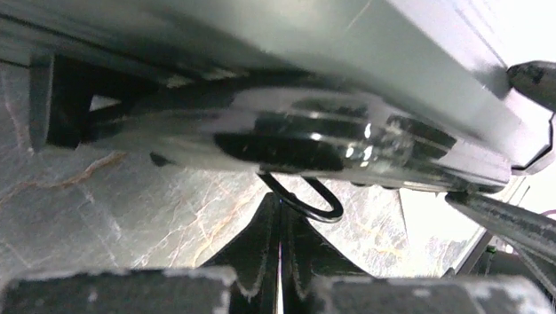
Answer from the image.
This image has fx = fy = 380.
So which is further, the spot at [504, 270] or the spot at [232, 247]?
The spot at [504, 270]
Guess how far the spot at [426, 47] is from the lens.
0.071m
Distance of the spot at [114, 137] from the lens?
0.073m
